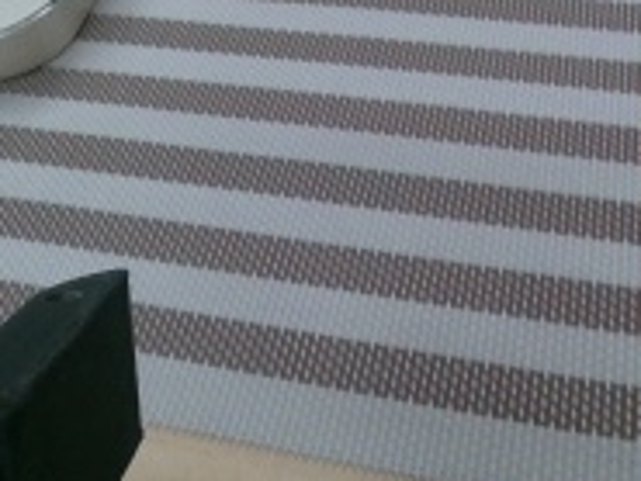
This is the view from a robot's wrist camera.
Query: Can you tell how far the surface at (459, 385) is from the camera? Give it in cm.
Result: 15.0
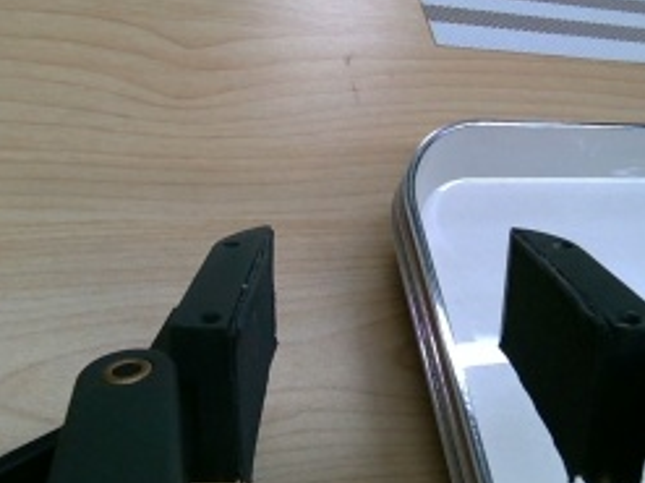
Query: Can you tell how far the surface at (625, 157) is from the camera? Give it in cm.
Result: 19.2
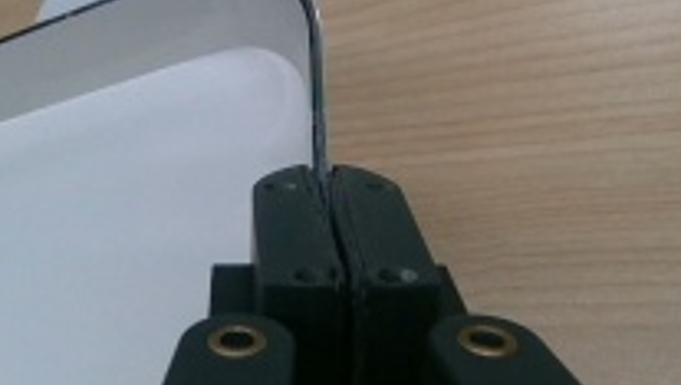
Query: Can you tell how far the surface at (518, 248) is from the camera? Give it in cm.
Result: 15.5
